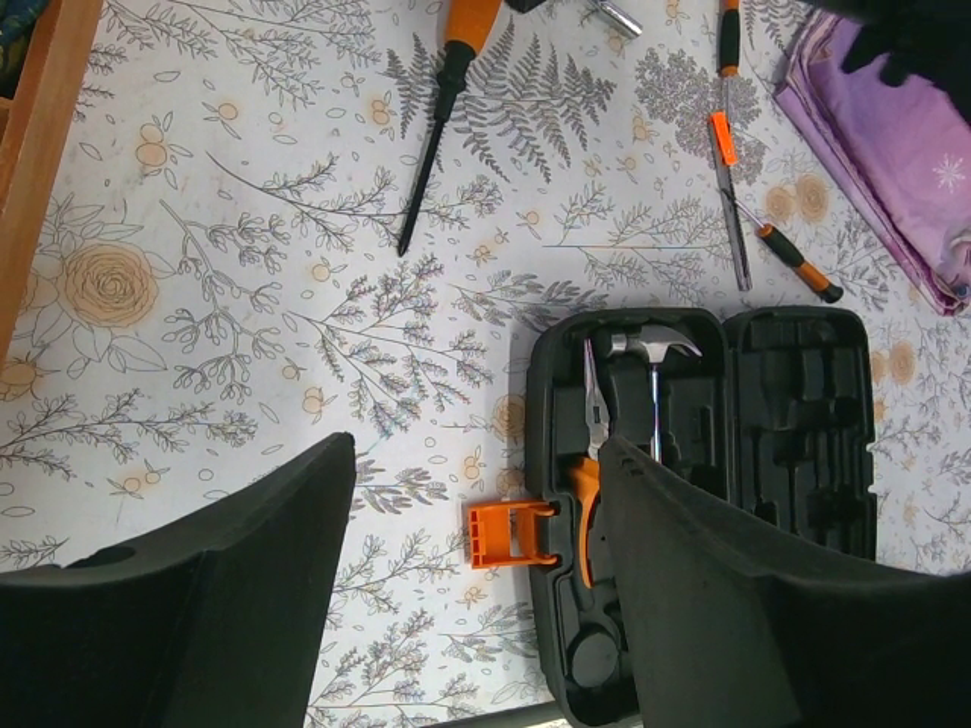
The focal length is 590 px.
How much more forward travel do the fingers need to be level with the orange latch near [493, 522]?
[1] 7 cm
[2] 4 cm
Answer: 1
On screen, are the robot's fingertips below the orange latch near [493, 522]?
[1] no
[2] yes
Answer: 1
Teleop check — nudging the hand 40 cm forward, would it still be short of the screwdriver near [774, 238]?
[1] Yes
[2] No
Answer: 2
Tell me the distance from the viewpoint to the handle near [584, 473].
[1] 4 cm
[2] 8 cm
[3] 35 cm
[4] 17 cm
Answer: 3
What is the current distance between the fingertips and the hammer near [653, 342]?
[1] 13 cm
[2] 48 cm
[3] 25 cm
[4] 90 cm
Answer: 3
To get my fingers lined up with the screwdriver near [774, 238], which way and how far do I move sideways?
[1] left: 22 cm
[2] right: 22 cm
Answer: 2
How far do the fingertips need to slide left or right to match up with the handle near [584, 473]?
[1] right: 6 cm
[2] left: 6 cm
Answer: 1
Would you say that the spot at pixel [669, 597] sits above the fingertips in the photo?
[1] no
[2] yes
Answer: 1
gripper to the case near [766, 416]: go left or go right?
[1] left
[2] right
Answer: 2
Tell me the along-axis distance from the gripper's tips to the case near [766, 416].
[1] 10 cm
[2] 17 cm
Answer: 2
